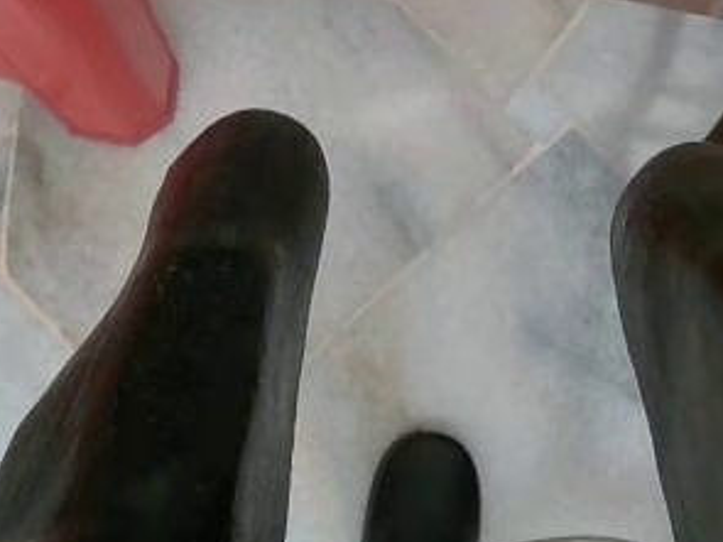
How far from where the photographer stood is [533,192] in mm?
673

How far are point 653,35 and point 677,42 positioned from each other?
18 mm

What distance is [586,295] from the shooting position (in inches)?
26.29

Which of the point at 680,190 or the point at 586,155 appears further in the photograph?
the point at 586,155

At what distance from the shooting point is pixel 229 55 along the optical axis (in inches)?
26.56

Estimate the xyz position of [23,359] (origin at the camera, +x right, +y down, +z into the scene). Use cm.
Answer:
(-21.4, 5.4, 65.1)

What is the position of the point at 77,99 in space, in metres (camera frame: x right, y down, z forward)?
(-0.167, -0.101, 0.582)

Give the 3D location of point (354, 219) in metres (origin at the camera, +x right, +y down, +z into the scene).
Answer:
(-0.005, -0.036, 0.667)

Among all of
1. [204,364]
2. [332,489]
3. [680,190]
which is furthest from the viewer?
[332,489]

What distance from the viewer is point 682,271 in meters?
0.086

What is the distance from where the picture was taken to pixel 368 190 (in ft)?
2.196

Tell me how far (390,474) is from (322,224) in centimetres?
55.0

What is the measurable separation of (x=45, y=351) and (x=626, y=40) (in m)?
0.442

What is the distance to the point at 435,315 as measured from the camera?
26.13 inches

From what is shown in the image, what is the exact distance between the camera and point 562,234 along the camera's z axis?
26.41 inches

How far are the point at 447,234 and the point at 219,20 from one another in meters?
0.214

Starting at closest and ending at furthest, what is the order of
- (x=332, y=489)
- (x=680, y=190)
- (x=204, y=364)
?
(x=204, y=364) < (x=680, y=190) < (x=332, y=489)

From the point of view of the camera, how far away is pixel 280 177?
9.5cm

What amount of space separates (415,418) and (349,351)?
0.060 metres

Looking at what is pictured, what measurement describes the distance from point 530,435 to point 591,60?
0.847ft

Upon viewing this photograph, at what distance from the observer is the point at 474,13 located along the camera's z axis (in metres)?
0.681

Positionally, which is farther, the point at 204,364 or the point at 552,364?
the point at 552,364

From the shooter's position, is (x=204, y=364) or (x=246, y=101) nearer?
(x=204, y=364)
